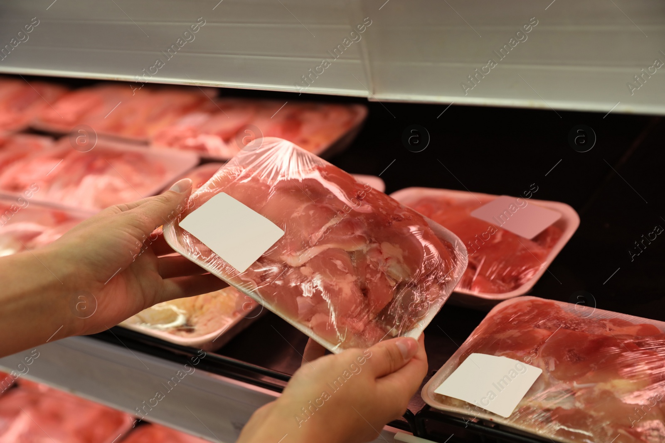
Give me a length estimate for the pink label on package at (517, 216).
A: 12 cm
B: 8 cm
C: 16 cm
B
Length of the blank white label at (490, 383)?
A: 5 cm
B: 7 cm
B
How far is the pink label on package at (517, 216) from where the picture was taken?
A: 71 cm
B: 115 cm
A
